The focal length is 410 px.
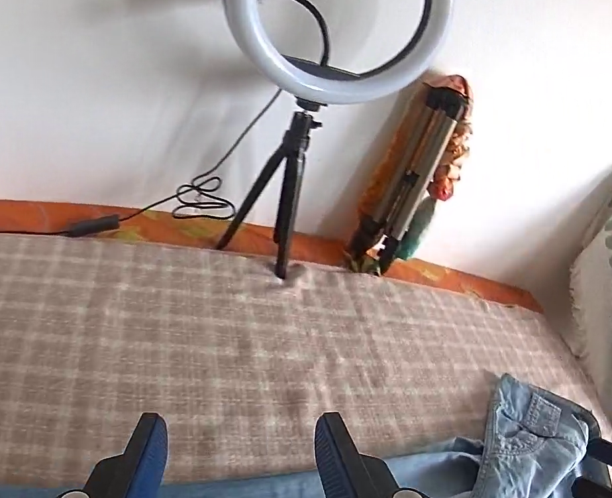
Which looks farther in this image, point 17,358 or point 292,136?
point 292,136

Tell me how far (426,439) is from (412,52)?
42.5cm

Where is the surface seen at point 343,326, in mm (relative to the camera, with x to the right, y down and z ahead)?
(44, 88, 466)

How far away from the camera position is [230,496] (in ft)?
0.818

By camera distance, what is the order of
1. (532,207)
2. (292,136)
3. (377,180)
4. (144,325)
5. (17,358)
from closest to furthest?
(17,358), (144,325), (292,136), (377,180), (532,207)

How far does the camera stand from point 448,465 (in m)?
0.346

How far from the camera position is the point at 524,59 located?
1.846 feet

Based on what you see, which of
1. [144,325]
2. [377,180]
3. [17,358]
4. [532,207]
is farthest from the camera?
[532,207]

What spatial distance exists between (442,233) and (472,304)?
0.158 m

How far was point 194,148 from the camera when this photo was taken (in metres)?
0.562

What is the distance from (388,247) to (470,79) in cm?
30.8

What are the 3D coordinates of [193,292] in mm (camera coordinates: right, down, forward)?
(-117, 45, 413)

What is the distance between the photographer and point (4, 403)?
0.237 metres

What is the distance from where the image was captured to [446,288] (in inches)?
26.79

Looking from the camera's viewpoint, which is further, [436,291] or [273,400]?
[436,291]

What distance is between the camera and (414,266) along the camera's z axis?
26.98 inches

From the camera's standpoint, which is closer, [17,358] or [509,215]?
[17,358]

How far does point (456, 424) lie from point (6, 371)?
45.7cm

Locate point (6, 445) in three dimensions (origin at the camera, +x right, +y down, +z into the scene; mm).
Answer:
(-217, 138, 212)

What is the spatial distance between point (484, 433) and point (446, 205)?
1.385 ft

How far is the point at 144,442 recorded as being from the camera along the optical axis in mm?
84

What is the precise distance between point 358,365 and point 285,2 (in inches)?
17.55

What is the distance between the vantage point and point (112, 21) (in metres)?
0.426
